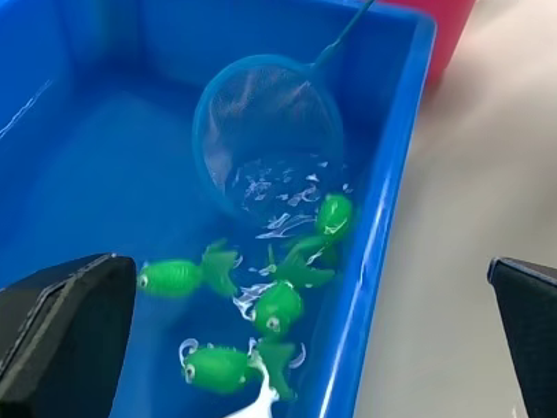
Prompt: Distance of the blue tub at (26,134) from the lens?
Response: 25.0cm

Prompt: What's the distance to the green toy fish at (279,309) from the camera position?
Response: 18.8cm

Prompt: Is the width of the green toy fish at (279,309) above 4cm?
Response: no

